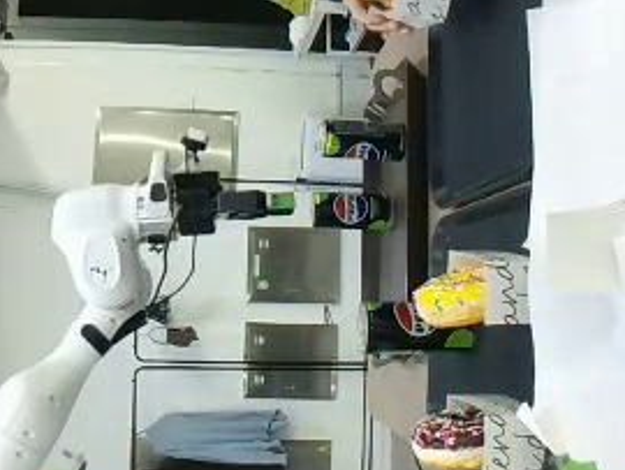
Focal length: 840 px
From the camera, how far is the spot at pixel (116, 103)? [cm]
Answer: 422.7 centimetres
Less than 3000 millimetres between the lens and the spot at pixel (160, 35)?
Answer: no
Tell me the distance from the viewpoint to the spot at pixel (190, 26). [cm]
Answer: 435.4 centimetres
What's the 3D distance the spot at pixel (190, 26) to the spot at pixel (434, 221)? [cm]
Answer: 365.6 centimetres
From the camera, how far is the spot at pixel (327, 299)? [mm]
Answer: 4159 millimetres
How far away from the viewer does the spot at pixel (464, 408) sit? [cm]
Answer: 70.0 centimetres
